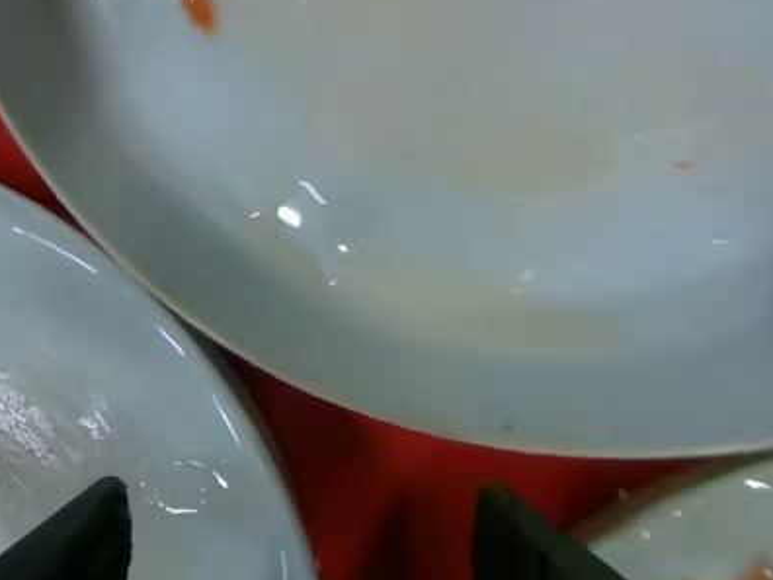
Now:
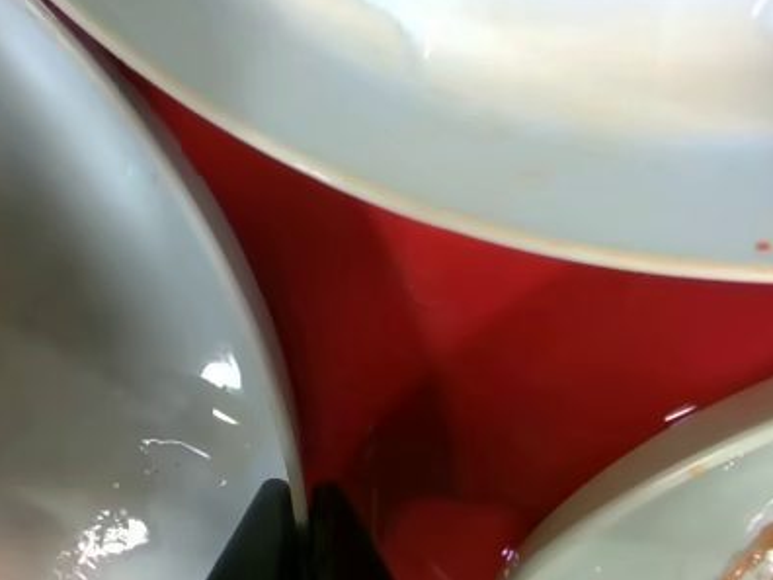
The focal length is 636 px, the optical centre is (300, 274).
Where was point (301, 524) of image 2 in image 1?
on the gripper
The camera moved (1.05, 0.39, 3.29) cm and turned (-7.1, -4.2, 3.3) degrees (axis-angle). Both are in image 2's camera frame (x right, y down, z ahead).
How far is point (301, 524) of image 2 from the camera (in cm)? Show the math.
Match in image 1: it moves with the camera, so can't triangulate
Estimated depth ≈ 8.8 cm
